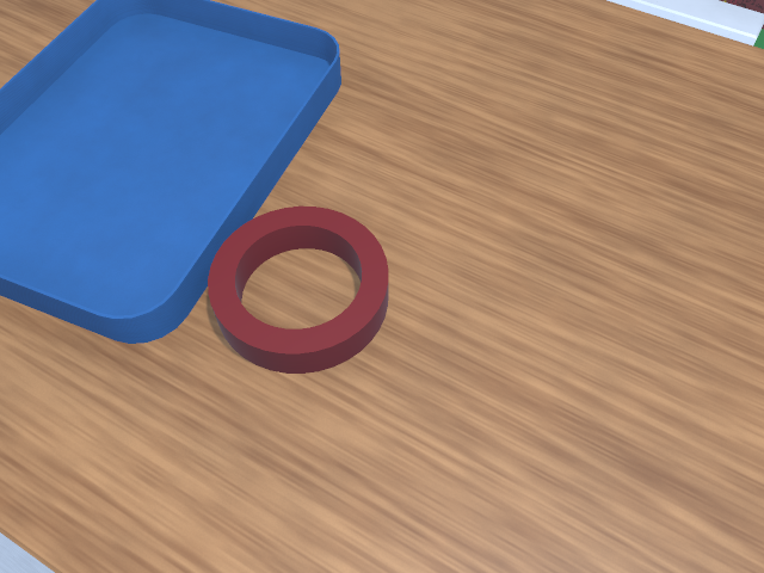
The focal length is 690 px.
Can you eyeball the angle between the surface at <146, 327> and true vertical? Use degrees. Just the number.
0
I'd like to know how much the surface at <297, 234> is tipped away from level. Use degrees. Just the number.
90
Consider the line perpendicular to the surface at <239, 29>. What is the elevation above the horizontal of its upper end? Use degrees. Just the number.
1
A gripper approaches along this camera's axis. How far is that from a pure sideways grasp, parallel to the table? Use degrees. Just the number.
56
